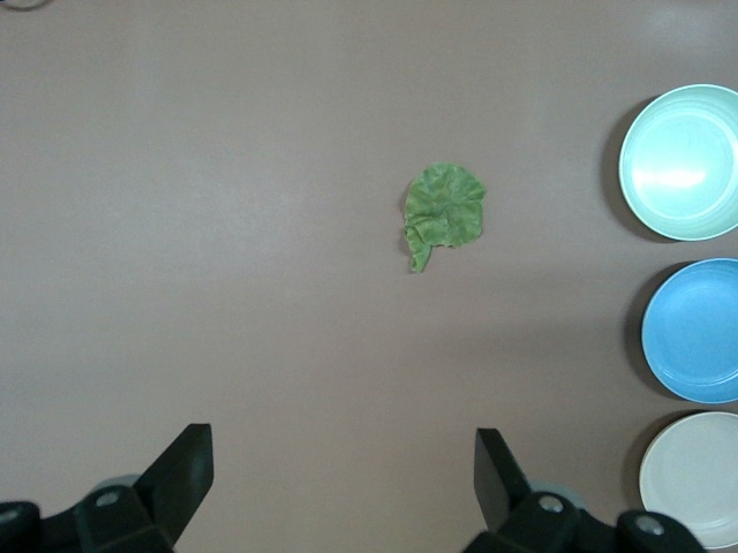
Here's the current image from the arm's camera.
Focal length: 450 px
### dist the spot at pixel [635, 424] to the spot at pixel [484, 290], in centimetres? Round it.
approx. 29 centimetres

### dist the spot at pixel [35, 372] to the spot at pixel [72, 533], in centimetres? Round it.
approx. 67 centimetres

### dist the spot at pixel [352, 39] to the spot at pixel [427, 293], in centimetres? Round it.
approx. 35 centimetres

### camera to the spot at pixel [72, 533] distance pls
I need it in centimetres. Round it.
approx. 10 centimetres

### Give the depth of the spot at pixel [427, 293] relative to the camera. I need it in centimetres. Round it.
approx. 62 centimetres

